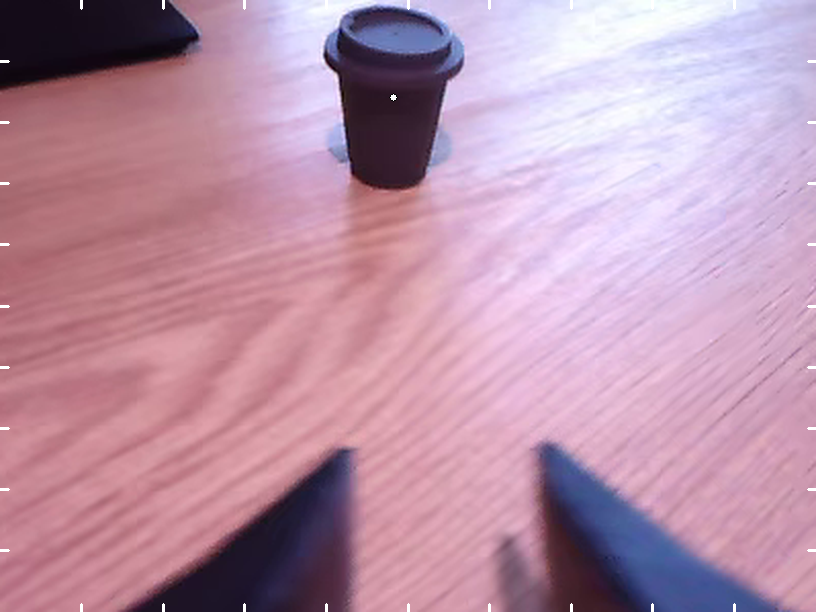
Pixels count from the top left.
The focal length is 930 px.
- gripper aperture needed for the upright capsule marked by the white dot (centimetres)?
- 2.8 centimeters
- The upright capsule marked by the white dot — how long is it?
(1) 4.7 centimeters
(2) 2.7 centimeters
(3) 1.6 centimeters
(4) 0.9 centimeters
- (1) 4.7 centimeters
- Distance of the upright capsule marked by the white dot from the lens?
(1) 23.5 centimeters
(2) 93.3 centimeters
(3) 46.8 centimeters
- (1) 23.5 centimeters
